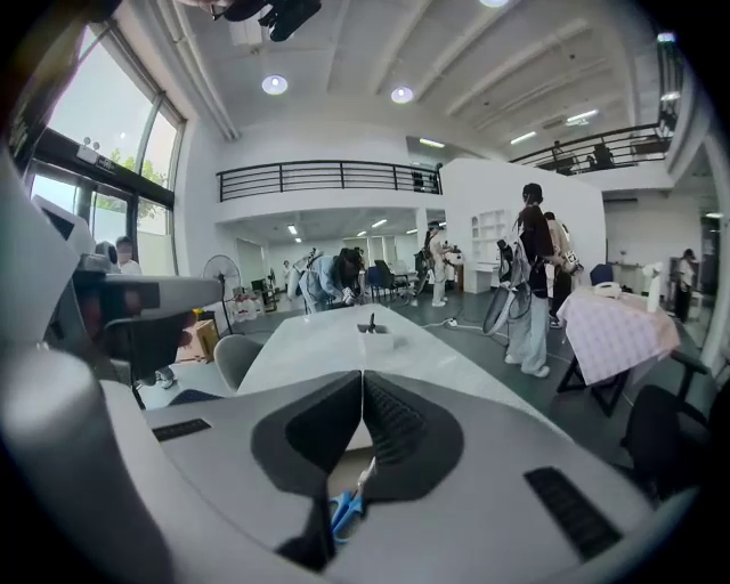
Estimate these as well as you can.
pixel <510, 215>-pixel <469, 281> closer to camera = pixel <510, 215>
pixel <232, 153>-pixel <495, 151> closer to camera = pixel <232, 153>
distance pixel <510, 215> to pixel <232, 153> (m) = 6.37
